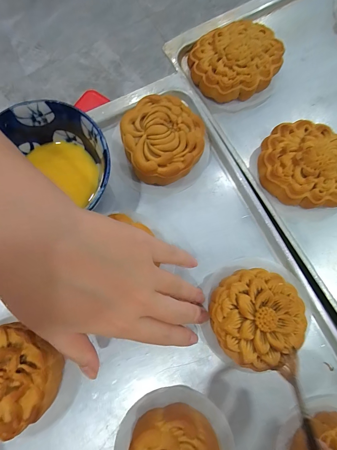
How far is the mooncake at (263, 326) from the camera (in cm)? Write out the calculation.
Opposite edges: (257, 268), (257, 371)
True size: about 8.6 cm
Size in the image = 371 - 268 = 103 px
Focal length: about 260 px
Distance = focal length * true size / size in the image = 260 * 8.6 / 103 = 21.7 cm
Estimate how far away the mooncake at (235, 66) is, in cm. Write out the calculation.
Opposite edges: (187, 61), (283, 61)
True size: about 9.8 cm
Size in the image = 283 - 187 = 96 px
Distance = focal length * true size / size in the image = 260 * 9.8 / 96 = 26.5 cm
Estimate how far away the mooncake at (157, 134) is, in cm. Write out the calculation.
Opposite edges: (162, 94), (162, 185)
True size: about 8.6 cm
Size in the image = 185 - 94 = 91 px
Distance = focal length * true size / size in the image = 260 * 8.6 / 91 = 24.6 cm
